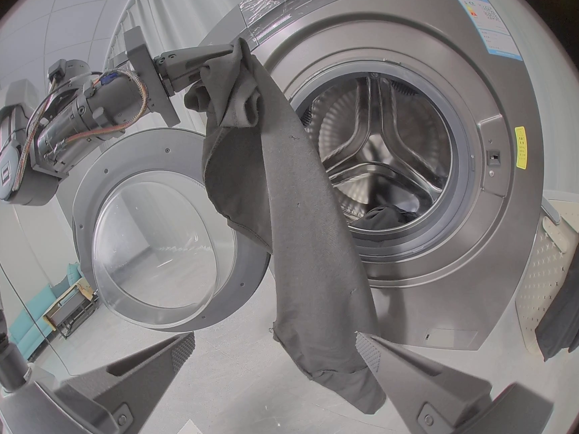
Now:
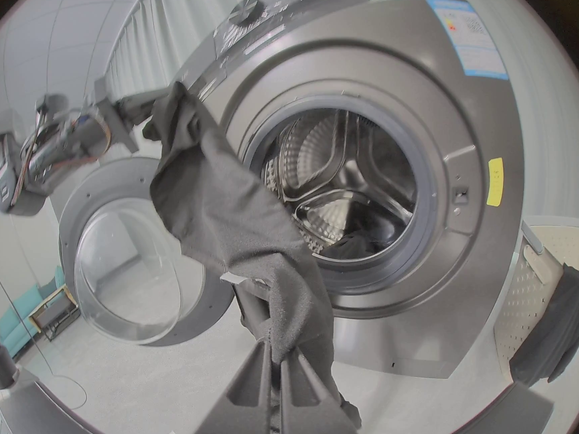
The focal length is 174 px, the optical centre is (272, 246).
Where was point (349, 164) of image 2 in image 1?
[372, 138]
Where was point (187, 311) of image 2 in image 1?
[217, 291]
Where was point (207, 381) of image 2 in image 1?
[234, 365]
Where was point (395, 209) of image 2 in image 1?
[419, 182]
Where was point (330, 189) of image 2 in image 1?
[354, 163]
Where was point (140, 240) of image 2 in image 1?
[166, 215]
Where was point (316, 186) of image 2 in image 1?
[339, 161]
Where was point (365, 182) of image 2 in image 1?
[390, 155]
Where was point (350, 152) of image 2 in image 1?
[374, 126]
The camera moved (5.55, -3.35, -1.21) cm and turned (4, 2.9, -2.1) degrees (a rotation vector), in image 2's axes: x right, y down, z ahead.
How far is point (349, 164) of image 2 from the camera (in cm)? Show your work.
In image 1: (372, 138)
Lens distortion: too large to triangulate
Depth by eye ≈ 43.6 cm
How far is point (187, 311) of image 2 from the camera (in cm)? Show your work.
In image 1: (217, 291)
Lens distortion: too large to triangulate
Depth by eye ≈ 37.2 cm
